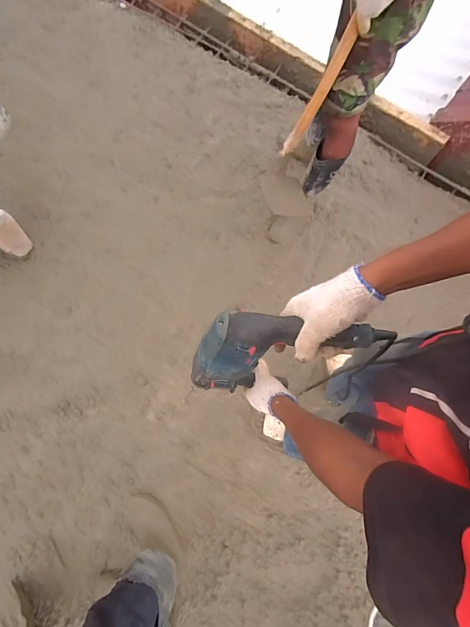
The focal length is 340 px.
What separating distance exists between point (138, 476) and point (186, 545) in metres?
0.282

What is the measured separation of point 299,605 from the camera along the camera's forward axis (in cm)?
109.3

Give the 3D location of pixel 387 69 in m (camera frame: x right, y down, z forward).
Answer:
(0.412, -0.669, 1.030)

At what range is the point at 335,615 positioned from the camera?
107.9 centimetres

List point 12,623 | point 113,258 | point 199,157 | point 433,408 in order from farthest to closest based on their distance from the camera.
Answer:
point 199,157
point 113,258
point 12,623
point 433,408

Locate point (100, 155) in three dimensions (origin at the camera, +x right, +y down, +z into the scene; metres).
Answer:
(-0.635, -0.727, 1.584)

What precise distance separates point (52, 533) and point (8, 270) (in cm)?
101.2

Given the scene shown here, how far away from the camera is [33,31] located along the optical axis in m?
1.762

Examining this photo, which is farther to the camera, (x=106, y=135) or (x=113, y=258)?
(x=106, y=135)

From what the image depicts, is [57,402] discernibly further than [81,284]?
No

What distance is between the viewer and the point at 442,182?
175.7 centimetres

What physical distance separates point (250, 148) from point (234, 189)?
0.729 ft

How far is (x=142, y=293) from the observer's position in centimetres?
146.2

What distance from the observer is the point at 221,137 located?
168.0 cm

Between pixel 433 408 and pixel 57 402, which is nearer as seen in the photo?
pixel 433 408

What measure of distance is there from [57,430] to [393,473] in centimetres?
120.8

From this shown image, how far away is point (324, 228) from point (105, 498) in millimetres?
1427

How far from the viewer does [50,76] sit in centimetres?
171.7

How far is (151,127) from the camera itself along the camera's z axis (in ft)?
5.555

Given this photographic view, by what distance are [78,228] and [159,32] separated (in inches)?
46.39

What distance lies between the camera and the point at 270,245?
155.3 centimetres

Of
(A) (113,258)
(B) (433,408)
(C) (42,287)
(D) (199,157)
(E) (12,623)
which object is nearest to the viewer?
(B) (433,408)

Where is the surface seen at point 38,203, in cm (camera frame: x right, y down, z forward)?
(-86.0, -47.1, 143.6)
